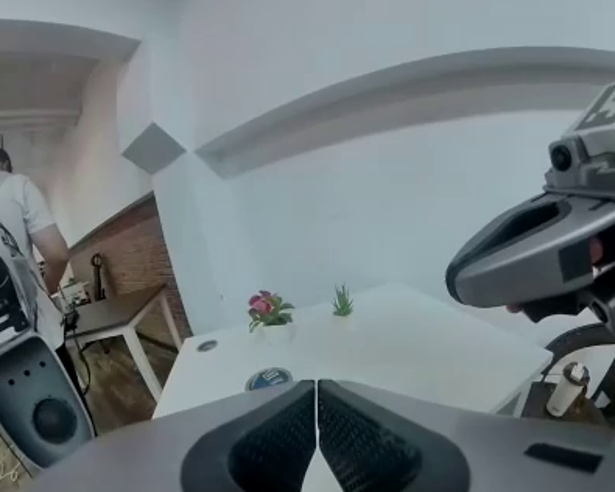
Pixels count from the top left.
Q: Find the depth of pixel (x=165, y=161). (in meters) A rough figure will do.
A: 1.11 m
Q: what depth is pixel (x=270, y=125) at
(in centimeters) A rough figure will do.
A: 97 cm
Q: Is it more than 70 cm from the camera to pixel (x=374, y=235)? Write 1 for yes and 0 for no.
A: 1
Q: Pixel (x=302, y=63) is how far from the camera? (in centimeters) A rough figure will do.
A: 73 cm
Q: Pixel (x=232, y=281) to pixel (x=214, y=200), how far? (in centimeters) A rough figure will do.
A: 42 cm
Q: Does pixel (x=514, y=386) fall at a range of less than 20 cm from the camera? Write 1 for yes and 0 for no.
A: 0
